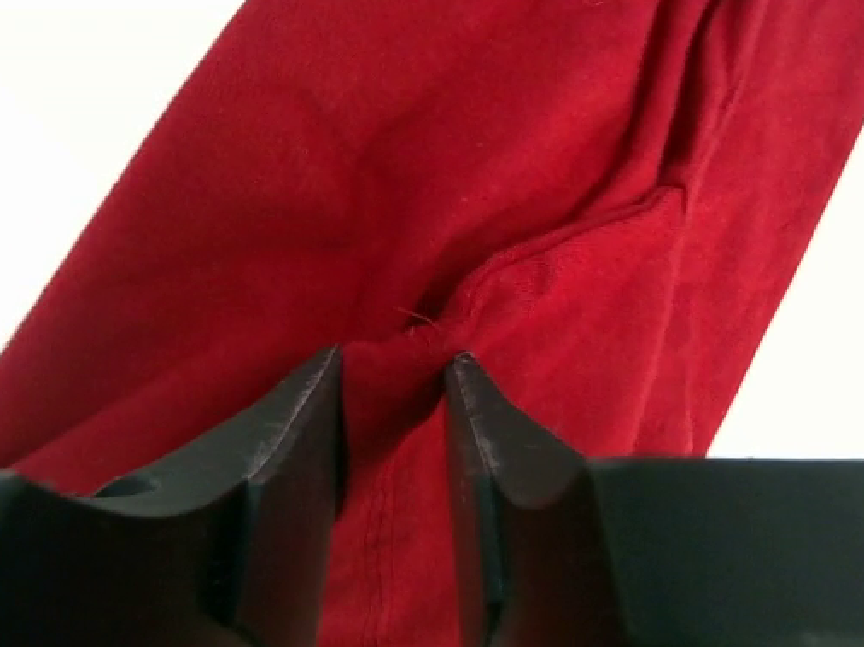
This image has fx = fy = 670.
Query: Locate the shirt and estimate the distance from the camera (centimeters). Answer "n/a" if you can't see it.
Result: (460, 125), 17.4 centimeters
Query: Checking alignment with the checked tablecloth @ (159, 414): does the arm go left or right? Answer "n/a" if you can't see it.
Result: n/a
